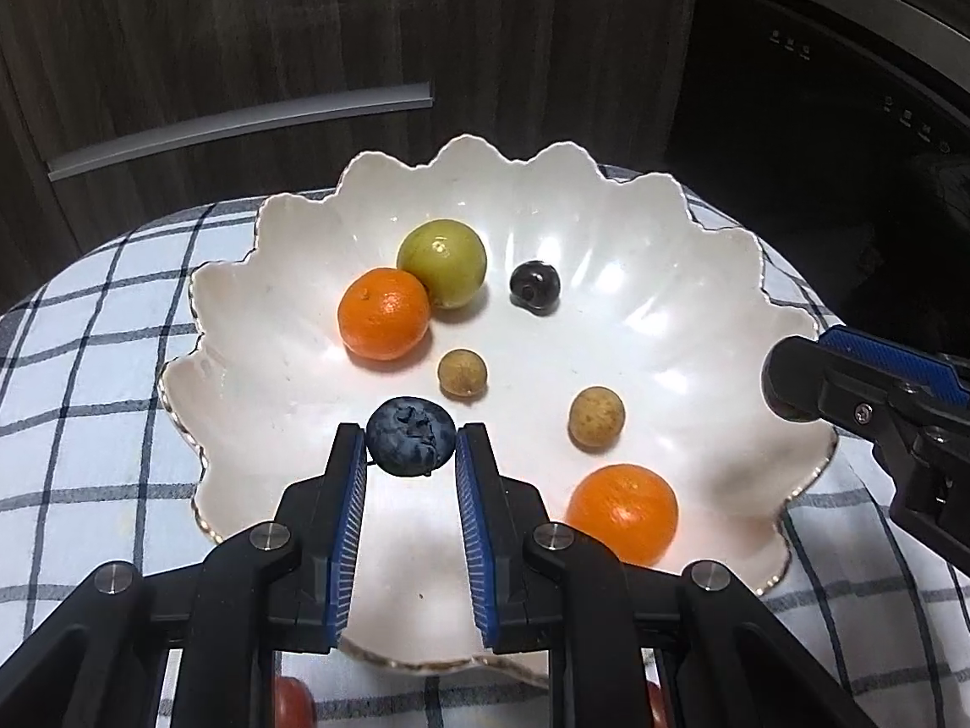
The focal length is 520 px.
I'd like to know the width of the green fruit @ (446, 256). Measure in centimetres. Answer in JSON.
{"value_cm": 4.5}

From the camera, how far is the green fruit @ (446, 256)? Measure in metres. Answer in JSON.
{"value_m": 0.258}

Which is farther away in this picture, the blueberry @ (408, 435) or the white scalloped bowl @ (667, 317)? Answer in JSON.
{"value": "white scalloped bowl"}

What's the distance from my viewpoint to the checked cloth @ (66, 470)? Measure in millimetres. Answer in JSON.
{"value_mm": 218}

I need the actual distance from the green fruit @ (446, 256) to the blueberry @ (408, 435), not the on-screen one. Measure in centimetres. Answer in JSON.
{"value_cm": 15.2}

